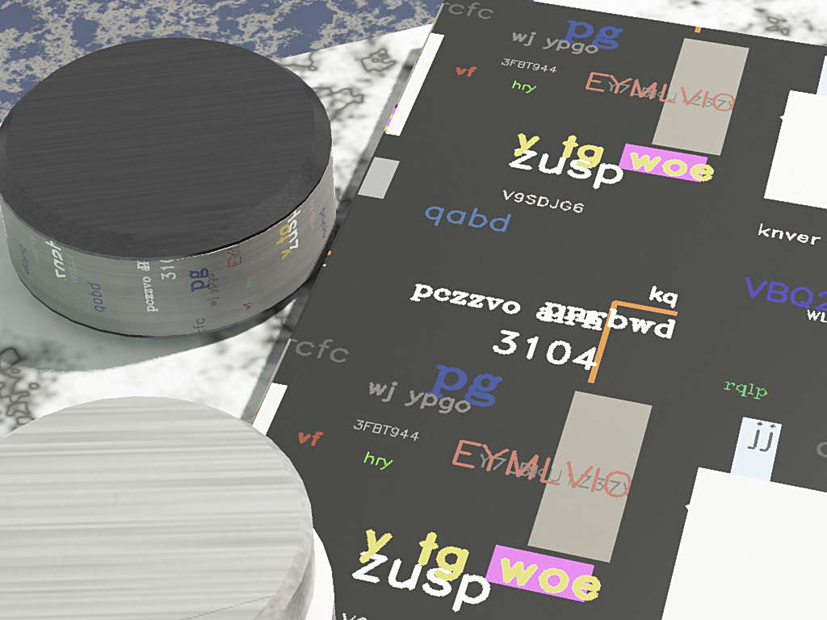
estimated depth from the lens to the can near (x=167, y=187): 50.1 centimeters
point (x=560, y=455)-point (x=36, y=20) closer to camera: Point (x=560, y=455)
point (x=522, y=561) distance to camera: 43.7 centimeters
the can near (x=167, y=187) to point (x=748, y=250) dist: 14.2 centimeters
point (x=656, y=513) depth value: 44.6 centimeters
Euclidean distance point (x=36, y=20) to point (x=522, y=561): 180.9 centimeters
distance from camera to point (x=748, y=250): 50.5 centimeters
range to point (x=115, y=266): 49.2 centimeters
